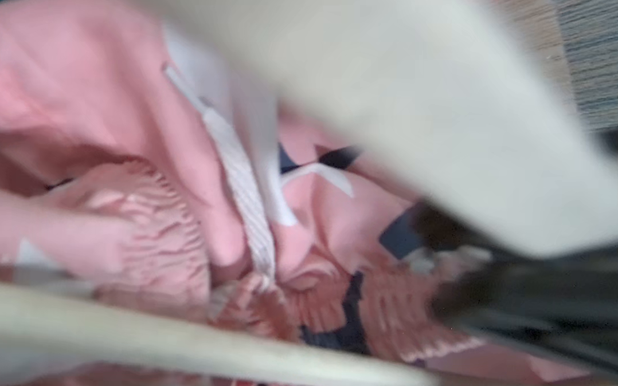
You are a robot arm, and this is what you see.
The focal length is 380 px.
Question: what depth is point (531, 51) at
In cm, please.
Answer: Close to 53.2 cm.

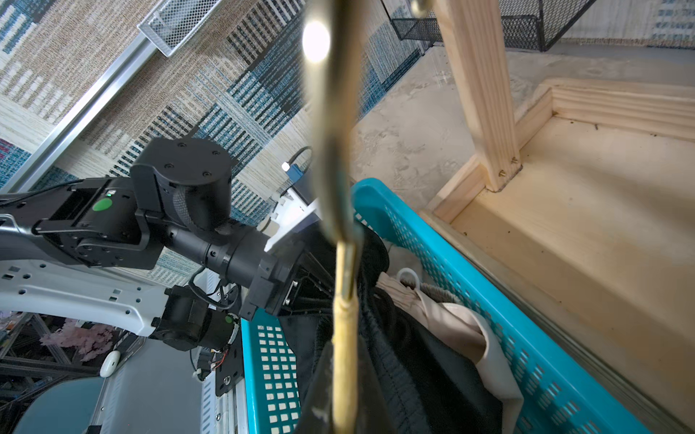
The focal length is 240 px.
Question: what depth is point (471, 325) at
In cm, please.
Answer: Close to 20.3 cm.

